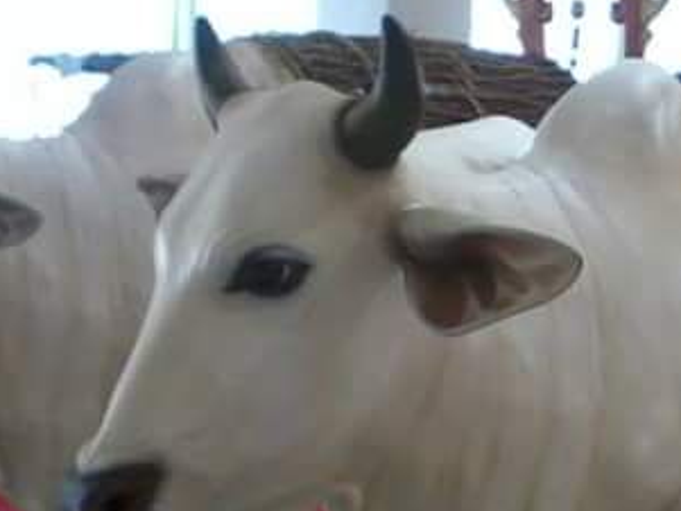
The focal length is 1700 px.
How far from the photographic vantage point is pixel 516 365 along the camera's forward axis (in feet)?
6.30

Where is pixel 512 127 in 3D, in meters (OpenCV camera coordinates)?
(0.26, -0.19, 2.58)

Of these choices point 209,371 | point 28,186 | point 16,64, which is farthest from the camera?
point 16,64

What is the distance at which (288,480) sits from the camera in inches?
70.3

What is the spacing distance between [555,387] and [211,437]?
44 cm

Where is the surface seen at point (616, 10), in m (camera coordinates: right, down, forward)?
(1.19, -1.06, 7.32)

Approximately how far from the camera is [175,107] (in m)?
3.31

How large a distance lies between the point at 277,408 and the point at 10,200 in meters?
1.14

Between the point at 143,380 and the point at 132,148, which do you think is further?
the point at 132,148

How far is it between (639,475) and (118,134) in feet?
5.24

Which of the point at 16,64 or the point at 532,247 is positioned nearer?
the point at 532,247

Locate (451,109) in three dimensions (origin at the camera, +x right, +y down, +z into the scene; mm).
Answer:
(258, -339, 3953)

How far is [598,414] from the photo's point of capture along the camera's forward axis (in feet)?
6.47

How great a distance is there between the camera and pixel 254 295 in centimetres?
175

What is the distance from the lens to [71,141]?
320 centimetres

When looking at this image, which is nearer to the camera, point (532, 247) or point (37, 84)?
point (532, 247)

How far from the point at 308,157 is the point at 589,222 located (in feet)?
1.48

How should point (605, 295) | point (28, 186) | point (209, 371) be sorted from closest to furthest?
point (209, 371) < point (605, 295) < point (28, 186)

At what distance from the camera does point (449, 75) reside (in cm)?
411

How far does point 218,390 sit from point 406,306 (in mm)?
239

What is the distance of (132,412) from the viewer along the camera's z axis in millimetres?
1719

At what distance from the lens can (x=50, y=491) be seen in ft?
9.74

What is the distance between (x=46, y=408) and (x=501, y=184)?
1.17 m
